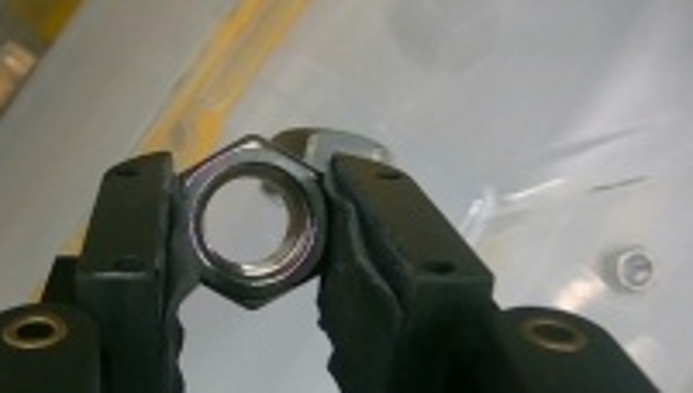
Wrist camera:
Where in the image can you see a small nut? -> (625, 263)
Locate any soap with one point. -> I don't see any soap in this image.
